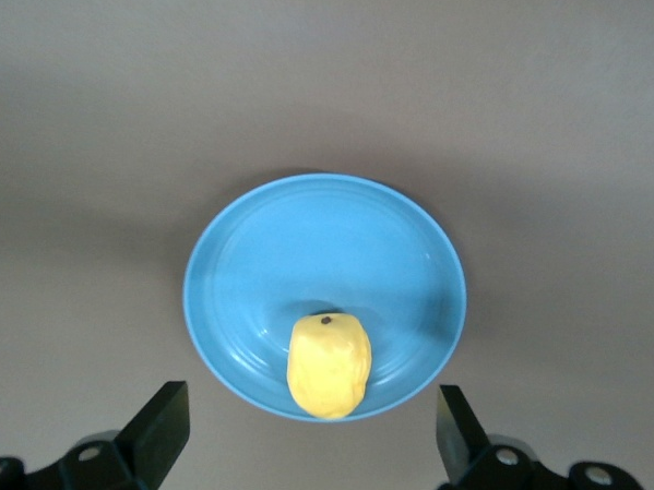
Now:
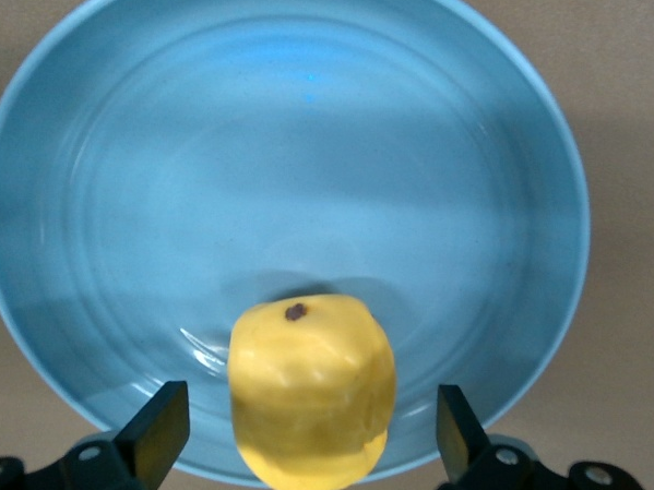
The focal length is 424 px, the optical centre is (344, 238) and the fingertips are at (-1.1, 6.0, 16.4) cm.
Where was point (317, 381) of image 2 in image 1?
[335, 354]
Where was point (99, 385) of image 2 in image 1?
[218, 355]
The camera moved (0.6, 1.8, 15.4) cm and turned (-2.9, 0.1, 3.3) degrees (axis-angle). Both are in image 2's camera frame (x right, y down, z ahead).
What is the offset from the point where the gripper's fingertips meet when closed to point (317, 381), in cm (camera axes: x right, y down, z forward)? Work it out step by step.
Match in image 1: (335, 354)
Lens distortion: too large to triangulate
Depth by eye ≈ 12.8 cm
Right of the camera = (x - centre x) × depth / focal length = (317 - 344) × 12.8 / 424 = -0.8 cm
Down from the camera = (y - centre y) × depth / focal length = (381 - 238) × 12.8 / 424 = 4.3 cm
From the fingertips = (right, down, depth) - fingertips = (-0.8, 4.3, 12.8) - (-1.1, 6.0, 16.4) = (0.3, -1.7, -3.6) cm
Between the fingers? no
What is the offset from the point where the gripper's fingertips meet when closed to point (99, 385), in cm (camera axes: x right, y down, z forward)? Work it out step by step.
Match in image 1: (218, 355)
Lens distortion: small
Corrected for the turn = (218, 355) rotated by (2.9, -0.1, -3.3) degrees = (225, 339)
Shift in x = 225 - 99 = 126 px
Pixels from centre = 225 - 344 = -119 px
Depth = (focal length × move right - pixels from centre × move ahead) / shift = (424 × 0.6 - (-119) × 15.4) / 126 = (254.4 - (-1832.6)) / 126 = 2087 / 126 = 16.6 cm
Right of the camera = (x - centre x) × depth / focal length = (99 - 344) × 16.6 / 424 = -9.6 cm
Down from the camera = (y - centre y) × depth / focal length = (385 - 238) × 16.6 / 424 = 5.8 cm
From the fingertips = (right, down, depth) - fingertips = (-9.6, 5.8, 16.6) - (-1.1, 6.0, 16.4) = (-8.5, -0.2, 0.2) cm
Between the fingers? no
